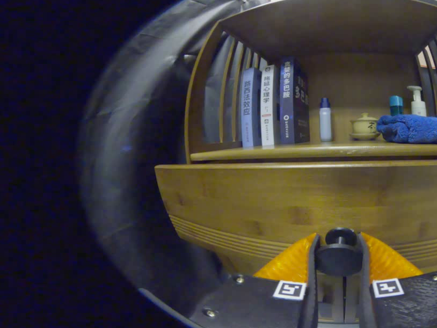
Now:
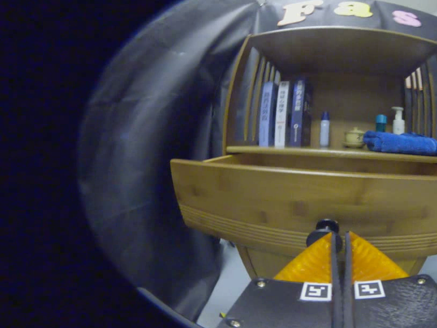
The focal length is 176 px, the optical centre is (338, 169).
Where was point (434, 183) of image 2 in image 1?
moved
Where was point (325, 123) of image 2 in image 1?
[325, 111]
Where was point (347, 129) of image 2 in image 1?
[353, 116]
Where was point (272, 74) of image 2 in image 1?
[255, 62]
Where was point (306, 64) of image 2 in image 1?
[295, 47]
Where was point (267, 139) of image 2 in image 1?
[252, 138]
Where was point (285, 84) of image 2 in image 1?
[270, 68]
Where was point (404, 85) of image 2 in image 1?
[417, 64]
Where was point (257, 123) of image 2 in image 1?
[237, 119]
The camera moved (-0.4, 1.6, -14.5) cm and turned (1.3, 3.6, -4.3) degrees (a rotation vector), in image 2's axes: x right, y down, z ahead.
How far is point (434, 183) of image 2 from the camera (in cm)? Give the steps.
Same point in image 1: it moved, so can't triangulate
Estimated depth ≈ 15.9 cm
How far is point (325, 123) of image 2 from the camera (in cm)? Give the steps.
Same point in image 1: (325, 111)
Lens distortion: too large to triangulate
Estimated depth ≈ 59.7 cm
